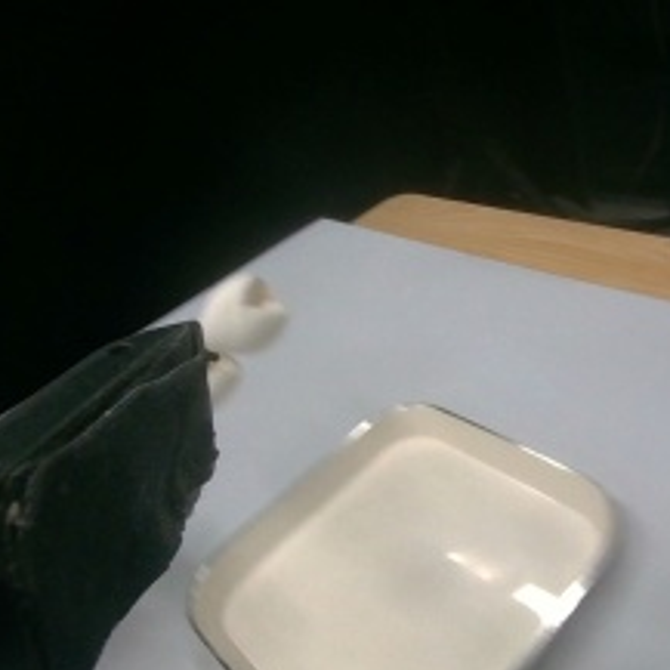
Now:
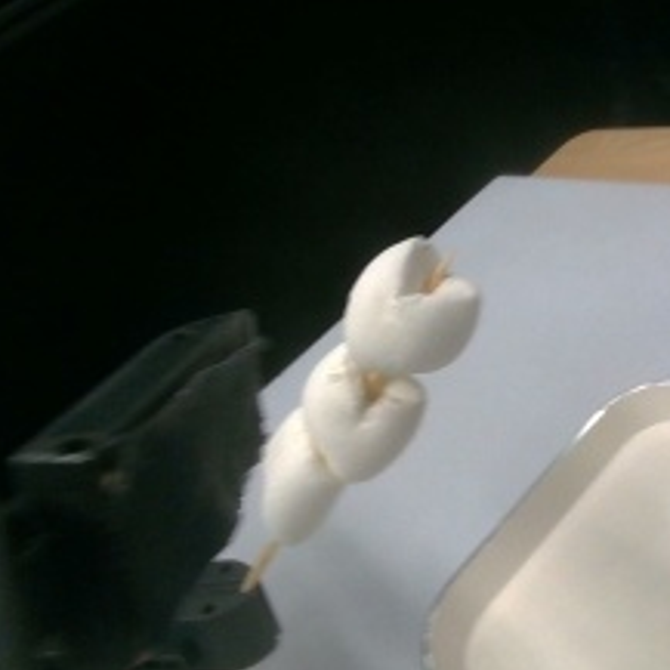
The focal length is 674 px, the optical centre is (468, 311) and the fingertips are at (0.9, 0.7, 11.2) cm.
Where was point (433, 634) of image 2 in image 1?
[199, 590]
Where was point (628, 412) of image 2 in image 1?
[387, 425]
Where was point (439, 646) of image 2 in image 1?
[203, 600]
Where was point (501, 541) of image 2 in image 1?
[270, 520]
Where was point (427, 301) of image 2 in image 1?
[256, 311]
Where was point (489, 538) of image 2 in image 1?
[259, 517]
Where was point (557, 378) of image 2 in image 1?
[338, 393]
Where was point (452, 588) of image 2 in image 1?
[222, 554]
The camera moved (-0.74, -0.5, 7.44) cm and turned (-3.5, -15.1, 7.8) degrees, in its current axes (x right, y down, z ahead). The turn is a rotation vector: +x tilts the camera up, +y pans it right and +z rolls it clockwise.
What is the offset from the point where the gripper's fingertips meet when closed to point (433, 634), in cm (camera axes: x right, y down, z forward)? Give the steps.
Same point in image 1: (199, 590)
Lens distortion: small
Corrected for the turn = (199, 590) rotated by (3.5, 15.1, -7.8) degrees = (426, 548)
Disparity in y = 548 − 634 = -86 px
Pixels from centre = 548 − 311 = 237 px
Depth = (focal length × move down − pixels from centre × move ahead) / disparity = (674 × (-0.5) − 237 × 7.44) / (-86) = (-337 − 1763.28) / (-86) = -2100.28 / (-86) = 24.4 cm
Right of the camera = (x − centre x) × depth / focal length = (433 − 468) × 24.4 / 674 = -1.3 cm
Down from the camera = (y − centre y) × depth / focal length = (634 − 311) × 24.4 / 674 = 11.7 cm
Offset = (right, down, depth) − fingertips = (-1.3, 11.7, 24.4) − (0.9, 0.7, 11.2) = (-2.2, 11.0, 13.2) cm
Between the fingers? no
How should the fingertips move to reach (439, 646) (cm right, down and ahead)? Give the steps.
Same point in image 1: (203, 600)
Lens distortion: small
Corrected for the turn = (203, 600) rotated by (3.5, 15.1, -7.8) degrees = (431, 557)
Disparity in y = 557 − 646 = -89 px
Pixels from centre = 557 − 311 = 246 px
Depth = (focal length × move down − pixels from centre × move ahead) / disparity = (674 × (-0.5) − 246 × 7.44) / (-89) = (-337 − 1830.24) / (-89) = -2167.24 / (-89) = 24.4 cm
Right of the camera ≈ -1.0 cm
Down from the camera ≈ 12.3 cm
Offset = (right, down, depth) − fingertips = (-1.0, 12.3, 24.4) − (0.9, 0.7, 11.2) = (-1.9, 11.6, 13.2) cm
Between the fingers? no
